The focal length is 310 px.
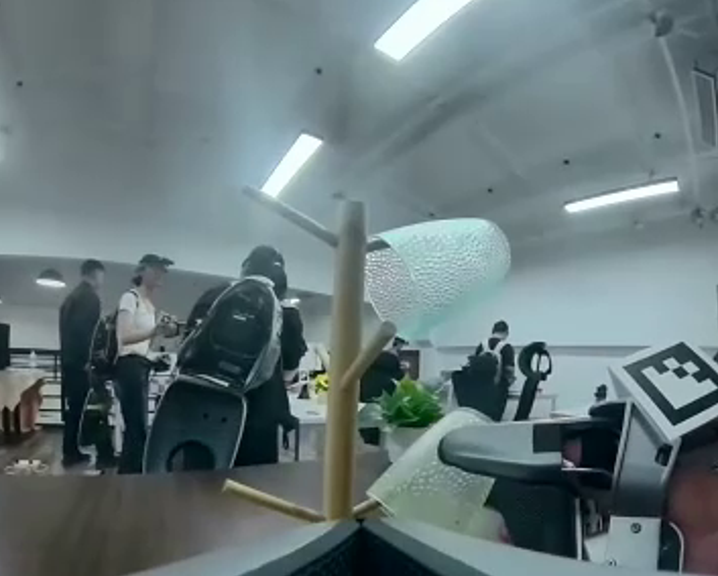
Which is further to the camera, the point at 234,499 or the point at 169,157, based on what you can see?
the point at 169,157

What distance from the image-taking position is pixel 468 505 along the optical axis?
6.40 inches

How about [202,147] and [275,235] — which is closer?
[202,147]

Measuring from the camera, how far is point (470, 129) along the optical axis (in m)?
3.157

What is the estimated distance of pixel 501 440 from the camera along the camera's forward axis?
0.158m

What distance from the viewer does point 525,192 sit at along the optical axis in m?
3.917

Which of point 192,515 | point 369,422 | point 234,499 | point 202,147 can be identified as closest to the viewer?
point 192,515

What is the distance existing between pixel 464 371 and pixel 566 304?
10.773 ft

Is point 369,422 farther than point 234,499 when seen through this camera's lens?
Yes

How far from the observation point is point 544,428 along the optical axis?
0.151 m

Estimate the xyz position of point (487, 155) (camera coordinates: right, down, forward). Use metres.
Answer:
(1.459, -1.582, 3.475)

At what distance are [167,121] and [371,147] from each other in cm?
236.2

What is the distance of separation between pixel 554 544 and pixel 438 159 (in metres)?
4.041

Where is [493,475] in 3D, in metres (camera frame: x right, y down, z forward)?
(0.085, 0.110, 0.155)

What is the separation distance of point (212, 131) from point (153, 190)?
1.165 metres

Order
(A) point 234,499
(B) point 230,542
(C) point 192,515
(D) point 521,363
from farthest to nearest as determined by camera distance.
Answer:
(D) point 521,363, (A) point 234,499, (C) point 192,515, (B) point 230,542

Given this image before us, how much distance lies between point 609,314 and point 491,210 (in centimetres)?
226.5

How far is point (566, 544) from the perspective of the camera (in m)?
0.125

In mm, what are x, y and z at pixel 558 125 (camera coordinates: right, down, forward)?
(1971, -1746, 2795)

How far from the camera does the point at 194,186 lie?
158.99 inches

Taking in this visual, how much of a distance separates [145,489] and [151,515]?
107 mm

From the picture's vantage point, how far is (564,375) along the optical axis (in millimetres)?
4001

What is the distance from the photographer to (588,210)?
3.889 metres
